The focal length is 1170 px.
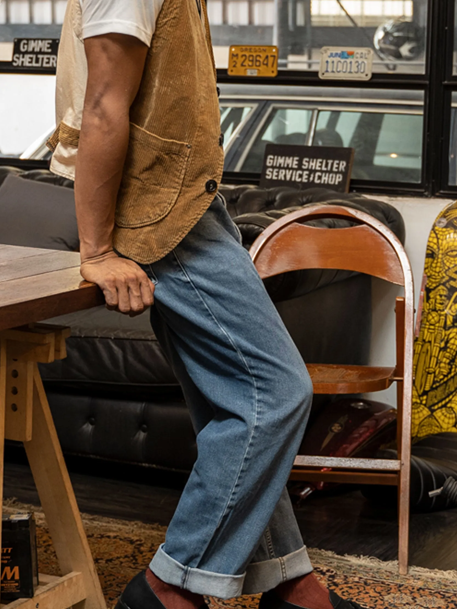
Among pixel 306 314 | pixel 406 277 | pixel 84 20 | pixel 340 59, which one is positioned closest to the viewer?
pixel 84 20

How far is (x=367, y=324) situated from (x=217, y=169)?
6.80 feet

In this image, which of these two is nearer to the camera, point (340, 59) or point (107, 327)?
point (107, 327)

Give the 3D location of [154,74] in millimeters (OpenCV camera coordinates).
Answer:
(-132, -410, 2075)

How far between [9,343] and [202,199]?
450 millimetres

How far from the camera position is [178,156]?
2118 mm

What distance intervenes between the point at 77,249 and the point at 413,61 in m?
1.41

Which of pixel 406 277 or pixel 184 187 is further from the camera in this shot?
pixel 406 277

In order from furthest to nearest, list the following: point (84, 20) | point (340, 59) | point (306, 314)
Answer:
point (340, 59)
point (306, 314)
point (84, 20)

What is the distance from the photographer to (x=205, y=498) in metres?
2.24

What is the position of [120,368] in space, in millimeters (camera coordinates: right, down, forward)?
(-314, 184, 3418)

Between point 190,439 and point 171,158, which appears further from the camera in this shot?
point 190,439

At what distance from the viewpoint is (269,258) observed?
3.19 metres

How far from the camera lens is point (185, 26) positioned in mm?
2075

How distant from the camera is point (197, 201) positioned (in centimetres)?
215

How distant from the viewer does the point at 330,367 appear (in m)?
3.24

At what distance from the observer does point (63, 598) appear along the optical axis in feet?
7.75

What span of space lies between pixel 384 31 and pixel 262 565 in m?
2.45

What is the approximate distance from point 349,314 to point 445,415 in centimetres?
46

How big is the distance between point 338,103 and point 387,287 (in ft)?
2.41

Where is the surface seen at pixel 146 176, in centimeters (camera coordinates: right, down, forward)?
(-15, -23, 212)

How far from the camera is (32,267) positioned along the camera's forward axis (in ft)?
7.29

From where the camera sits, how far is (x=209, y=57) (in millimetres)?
2247
